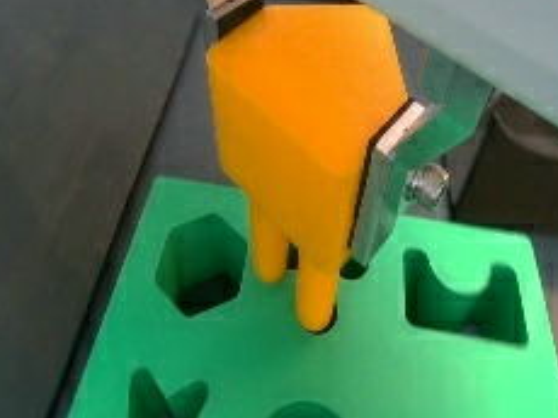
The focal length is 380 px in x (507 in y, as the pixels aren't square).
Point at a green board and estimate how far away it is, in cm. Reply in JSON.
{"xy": [437, 380], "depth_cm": 18.6}
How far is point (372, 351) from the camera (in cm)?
19.2
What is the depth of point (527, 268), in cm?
21.5
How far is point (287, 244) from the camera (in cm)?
19.3
